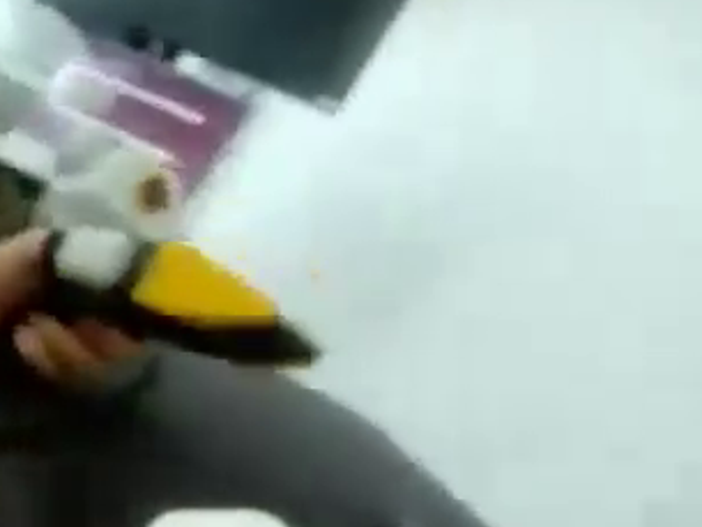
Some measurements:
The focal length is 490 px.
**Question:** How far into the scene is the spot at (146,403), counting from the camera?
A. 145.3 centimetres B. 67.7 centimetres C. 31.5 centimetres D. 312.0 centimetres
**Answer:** C

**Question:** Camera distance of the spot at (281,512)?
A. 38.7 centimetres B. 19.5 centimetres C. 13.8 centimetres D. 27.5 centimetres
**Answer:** D

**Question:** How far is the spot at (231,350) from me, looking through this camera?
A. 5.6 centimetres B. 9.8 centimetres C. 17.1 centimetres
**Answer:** C

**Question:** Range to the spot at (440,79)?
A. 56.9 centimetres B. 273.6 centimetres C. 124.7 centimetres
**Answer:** C

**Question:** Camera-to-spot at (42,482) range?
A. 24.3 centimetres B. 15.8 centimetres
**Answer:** B

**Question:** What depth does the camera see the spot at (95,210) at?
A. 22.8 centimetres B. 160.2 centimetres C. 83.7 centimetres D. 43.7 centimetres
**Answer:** A

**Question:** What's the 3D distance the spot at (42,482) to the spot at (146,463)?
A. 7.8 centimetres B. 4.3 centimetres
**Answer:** A

